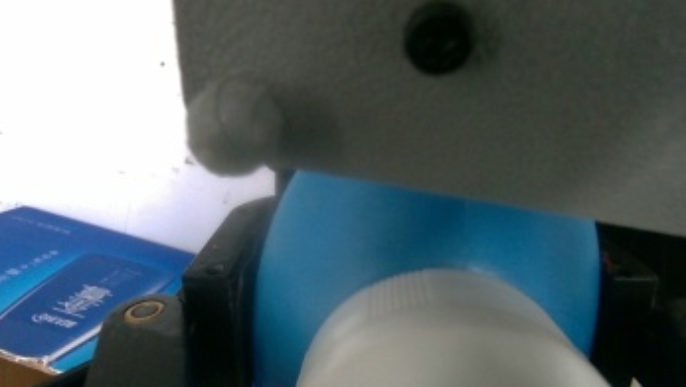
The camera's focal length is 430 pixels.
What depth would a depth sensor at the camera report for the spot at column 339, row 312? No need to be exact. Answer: It's roughly 7 centimeters from the lens.
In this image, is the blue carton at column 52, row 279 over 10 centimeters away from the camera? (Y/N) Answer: Y
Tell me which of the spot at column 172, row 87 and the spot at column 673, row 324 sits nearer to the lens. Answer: The spot at column 673, row 324 sits closer.
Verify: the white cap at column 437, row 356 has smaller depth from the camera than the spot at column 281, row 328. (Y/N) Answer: Y
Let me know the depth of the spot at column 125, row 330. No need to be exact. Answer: Estimated at 7 centimeters.
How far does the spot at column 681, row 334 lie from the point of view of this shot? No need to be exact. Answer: Estimated at 6 centimeters.
